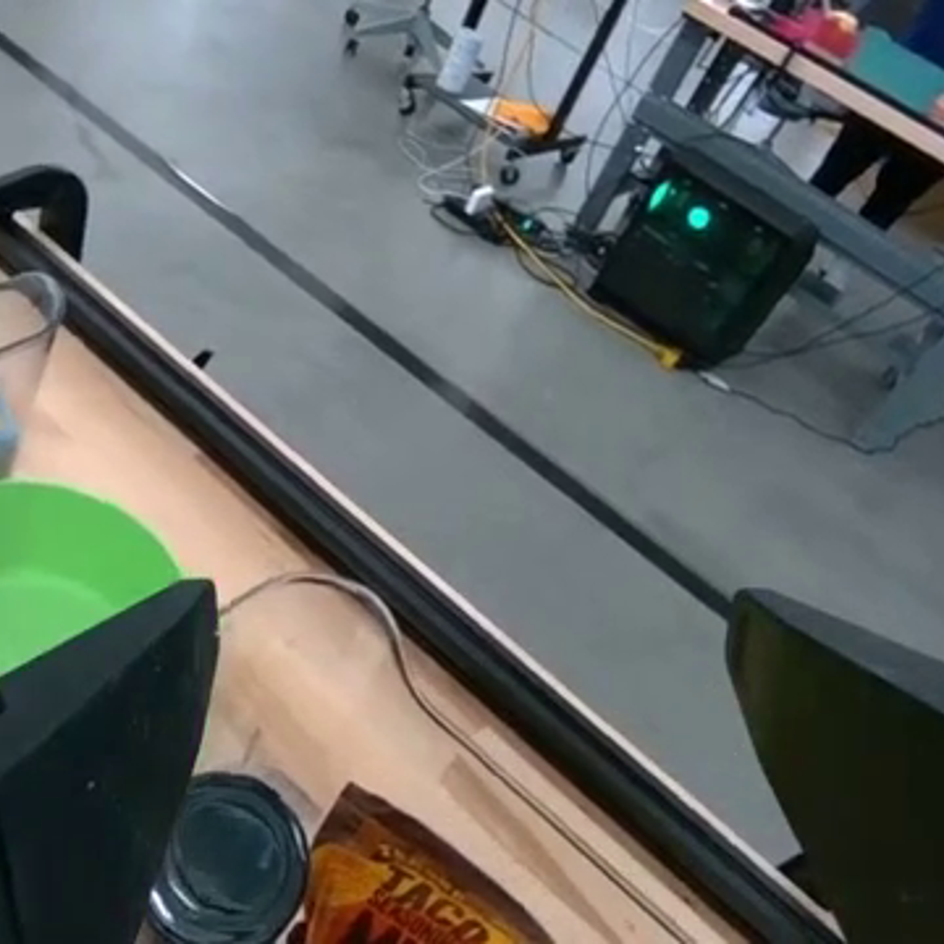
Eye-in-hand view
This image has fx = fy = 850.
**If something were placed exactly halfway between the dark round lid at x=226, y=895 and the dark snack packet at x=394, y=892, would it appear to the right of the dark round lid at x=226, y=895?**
yes

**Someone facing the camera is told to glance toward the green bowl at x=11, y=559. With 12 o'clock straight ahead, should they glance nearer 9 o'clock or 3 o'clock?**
3 o'clock

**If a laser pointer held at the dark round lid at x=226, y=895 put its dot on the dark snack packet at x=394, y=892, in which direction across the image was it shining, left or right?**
right

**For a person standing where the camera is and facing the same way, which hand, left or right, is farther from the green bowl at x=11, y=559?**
right

